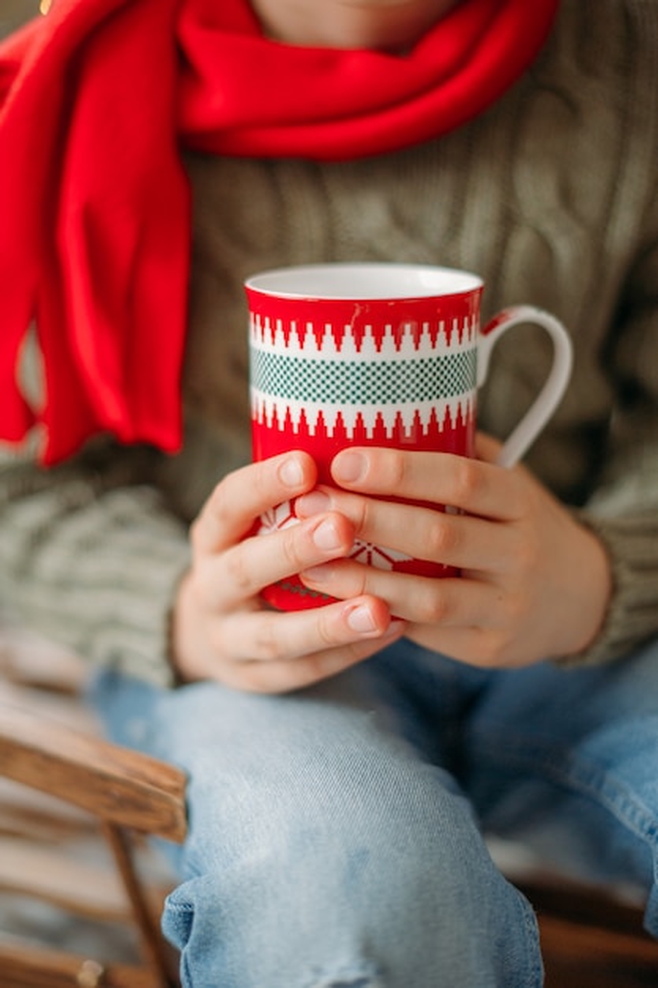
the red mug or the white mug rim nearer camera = The red mug.
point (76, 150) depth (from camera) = 0.634 metres.
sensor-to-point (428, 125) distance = 0.654 metres.
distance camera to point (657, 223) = 0.683 metres.
